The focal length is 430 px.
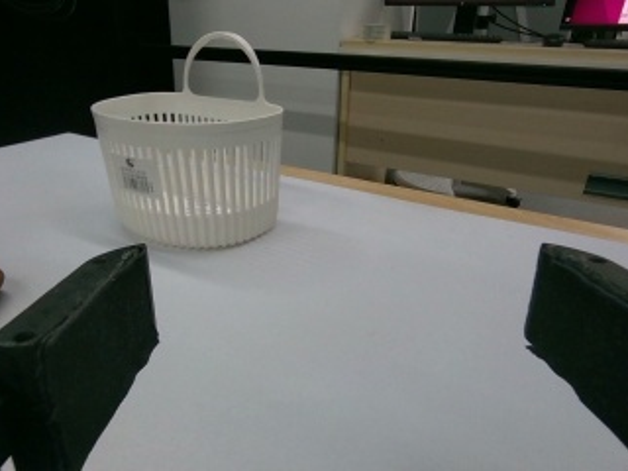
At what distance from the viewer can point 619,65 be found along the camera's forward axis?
41.93 inches

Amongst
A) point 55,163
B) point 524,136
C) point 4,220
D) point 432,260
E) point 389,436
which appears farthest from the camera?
point 524,136

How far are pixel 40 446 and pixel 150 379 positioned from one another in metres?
0.161

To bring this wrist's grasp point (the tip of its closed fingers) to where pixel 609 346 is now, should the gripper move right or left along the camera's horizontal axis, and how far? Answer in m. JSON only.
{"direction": "right", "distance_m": 0.047}

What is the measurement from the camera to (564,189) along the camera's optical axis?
1322 mm

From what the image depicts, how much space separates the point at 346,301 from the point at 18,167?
0.464 metres

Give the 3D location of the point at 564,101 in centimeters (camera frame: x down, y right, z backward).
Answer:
(-38.1, 70.8, -121.8)

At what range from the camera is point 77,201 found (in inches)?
16.60

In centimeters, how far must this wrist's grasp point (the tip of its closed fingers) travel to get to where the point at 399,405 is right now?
12.2

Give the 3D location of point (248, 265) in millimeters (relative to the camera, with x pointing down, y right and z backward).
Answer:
(23, -49, -317)

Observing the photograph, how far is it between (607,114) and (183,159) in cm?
129.7

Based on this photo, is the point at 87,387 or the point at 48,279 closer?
the point at 87,387

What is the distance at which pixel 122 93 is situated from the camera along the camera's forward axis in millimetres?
1512

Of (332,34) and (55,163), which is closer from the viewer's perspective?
(55,163)

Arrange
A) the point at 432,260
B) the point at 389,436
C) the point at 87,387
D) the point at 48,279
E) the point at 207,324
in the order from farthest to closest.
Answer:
1. the point at 432,260
2. the point at 48,279
3. the point at 207,324
4. the point at 389,436
5. the point at 87,387

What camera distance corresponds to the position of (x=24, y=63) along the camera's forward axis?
4.352 feet

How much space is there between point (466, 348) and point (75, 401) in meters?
0.219

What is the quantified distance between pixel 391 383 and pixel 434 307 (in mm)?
77

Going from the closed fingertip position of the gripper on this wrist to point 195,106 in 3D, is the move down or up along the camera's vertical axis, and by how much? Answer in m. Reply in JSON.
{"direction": "up", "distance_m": 0.128}

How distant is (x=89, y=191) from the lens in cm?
44.5

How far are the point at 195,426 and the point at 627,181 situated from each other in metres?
1.433

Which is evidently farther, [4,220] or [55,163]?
[55,163]

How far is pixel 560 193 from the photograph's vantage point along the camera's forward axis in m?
1.329

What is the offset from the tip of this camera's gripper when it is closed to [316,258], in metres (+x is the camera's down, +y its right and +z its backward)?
(0.011, -0.004, -0.218)

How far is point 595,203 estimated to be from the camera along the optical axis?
1298mm

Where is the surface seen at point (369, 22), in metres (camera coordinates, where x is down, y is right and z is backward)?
(-0.805, 0.211, -1.610)

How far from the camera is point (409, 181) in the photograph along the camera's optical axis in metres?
2.028
